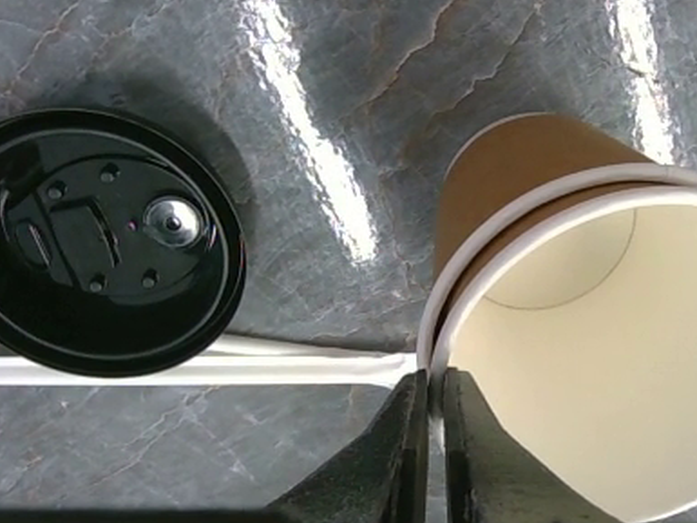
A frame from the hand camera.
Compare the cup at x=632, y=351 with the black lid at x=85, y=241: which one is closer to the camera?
Between the black lid at x=85, y=241 and the cup at x=632, y=351, the nearer to the camera turns out to be the cup.
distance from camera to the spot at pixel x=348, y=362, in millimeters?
From the viewpoint of this photo, the spot at pixel x=348, y=362 is 263 millimeters away.
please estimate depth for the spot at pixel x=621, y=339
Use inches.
In this image, the depth of the spot at pixel x=621, y=339 is roughly 7.6 inches.
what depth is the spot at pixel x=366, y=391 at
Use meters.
From the viewpoint of this photo, the spot at pixel x=366, y=391 is 0.278 meters away.
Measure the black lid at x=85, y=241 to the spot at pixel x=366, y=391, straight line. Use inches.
As the crow flies, the black lid at x=85, y=241 to the spot at pixel x=366, y=391 is 4.5 inches.
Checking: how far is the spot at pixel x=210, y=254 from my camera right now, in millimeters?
From the lens, the spot at pixel x=210, y=254 is about 239 millimeters away.
